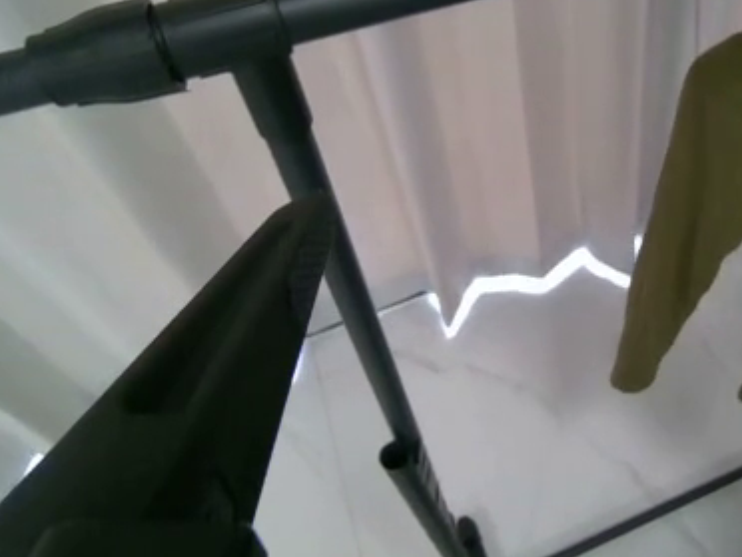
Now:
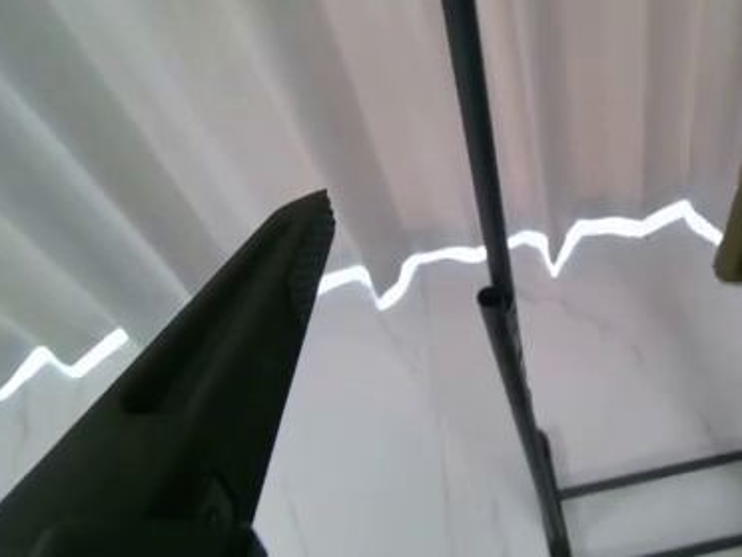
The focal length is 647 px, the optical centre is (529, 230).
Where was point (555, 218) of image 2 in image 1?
[447, 280]
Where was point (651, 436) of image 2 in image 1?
[584, 499]
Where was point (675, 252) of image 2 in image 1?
[581, 301]
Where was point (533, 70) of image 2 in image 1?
[407, 139]
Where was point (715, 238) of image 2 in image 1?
[620, 283]
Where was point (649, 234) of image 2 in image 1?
[551, 289]
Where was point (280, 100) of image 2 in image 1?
[119, 210]
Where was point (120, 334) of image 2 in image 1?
out of view
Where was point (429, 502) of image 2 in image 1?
out of view
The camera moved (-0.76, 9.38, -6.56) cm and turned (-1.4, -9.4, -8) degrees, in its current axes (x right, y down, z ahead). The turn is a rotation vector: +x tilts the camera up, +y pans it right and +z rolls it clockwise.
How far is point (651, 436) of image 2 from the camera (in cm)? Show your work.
In image 1: (584, 499)
Lens distortion: small
Corrected for the turn = (584, 499) rotated by (1.4, 9.4, 8) degrees = (654, 499)
Parallax in y = 499 - 436 = 63 px
Pixels from centre = 499 - 230 = 269 px
Depth = (focal length * move down - pixels from centre * move ahead) / parallax = (647 * 9.38 - 269 * (-6.56)) / 63 = (6068.86 - (-1764.64)) / 63 = 7833.5 / 63 = 124.3 cm
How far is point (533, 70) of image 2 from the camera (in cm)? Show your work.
In image 1: (407, 139)
Lens distortion: small
Corrected for the turn = (407, 139) rotated by (1.4, 9.4, 8) degrees = (529, 116)
Parallax in y = 116 - 70 = 46 px
Pixels from centre = 116 - 230 = -114 px
Depth = (focal length * move down - pixels from centre * move ahead) / parallax = (647 * 9.38 - (-114) * (-6.56)) / 46 = (6068.86 - 747.84) / 46 = 5321.02 / 46 = 115.7 cm
